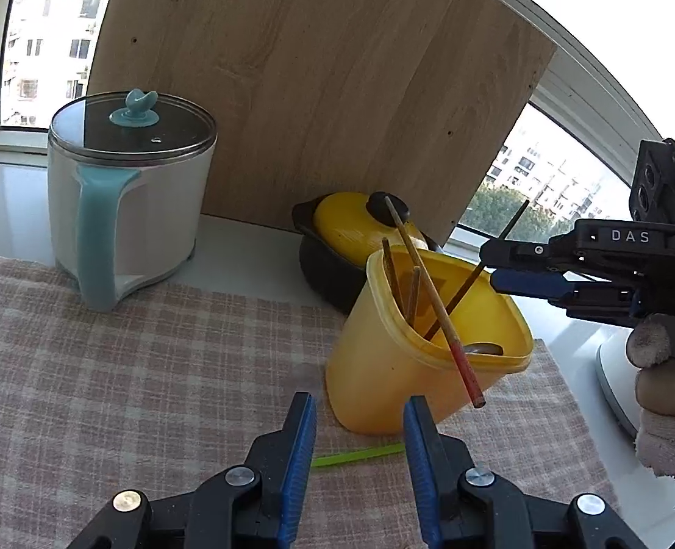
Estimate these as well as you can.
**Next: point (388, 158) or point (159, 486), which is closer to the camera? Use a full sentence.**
Comparing how far point (388, 158) and point (159, 486) are from the camera, the nearer is point (159, 486).

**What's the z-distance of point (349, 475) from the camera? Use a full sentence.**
Along the camera's viewing axis, point (349, 475) is 28.6cm out.

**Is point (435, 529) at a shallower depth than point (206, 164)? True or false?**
True.

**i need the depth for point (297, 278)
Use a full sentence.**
Point (297, 278) appears at a camera distance of 45.4cm.

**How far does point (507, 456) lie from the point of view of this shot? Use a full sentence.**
Seen from the camera, point (507, 456) lies at a depth of 36.1cm.

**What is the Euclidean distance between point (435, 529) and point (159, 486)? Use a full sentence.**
Going straight from point (435, 529) to point (159, 486) covers 24.0cm.

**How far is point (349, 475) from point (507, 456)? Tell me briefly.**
Straight-line distance, point (349, 475) to point (507, 456): 20.2cm.

